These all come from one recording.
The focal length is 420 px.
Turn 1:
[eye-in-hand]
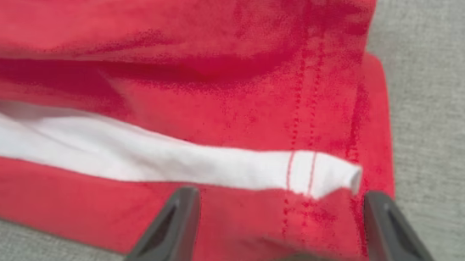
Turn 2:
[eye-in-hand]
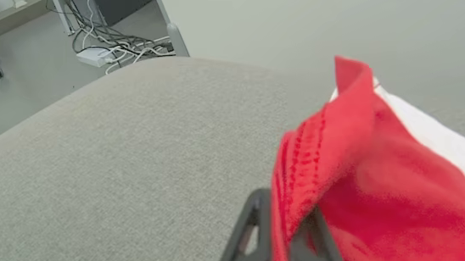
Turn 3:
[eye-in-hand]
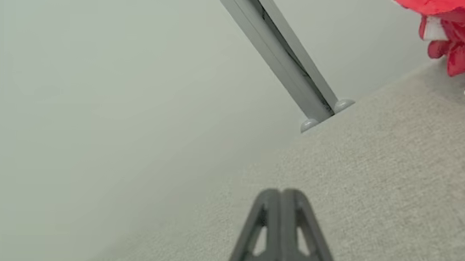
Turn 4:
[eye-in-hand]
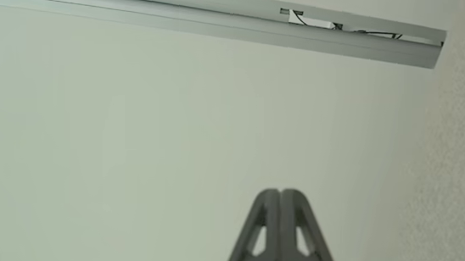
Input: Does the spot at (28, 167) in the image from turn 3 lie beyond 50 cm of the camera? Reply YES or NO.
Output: YES
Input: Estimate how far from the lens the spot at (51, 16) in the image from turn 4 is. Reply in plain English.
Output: Approximately 70.1 cm.
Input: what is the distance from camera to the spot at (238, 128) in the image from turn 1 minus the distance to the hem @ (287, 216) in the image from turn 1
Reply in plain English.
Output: The spot at (238, 128) in the image from turn 1 is farther by 2.8 cm.
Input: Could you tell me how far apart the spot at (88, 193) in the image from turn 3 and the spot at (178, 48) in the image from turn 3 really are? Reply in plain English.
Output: Just about 38.8 cm.
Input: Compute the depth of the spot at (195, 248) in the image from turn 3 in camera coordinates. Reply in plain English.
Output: Around 37.6 cm.
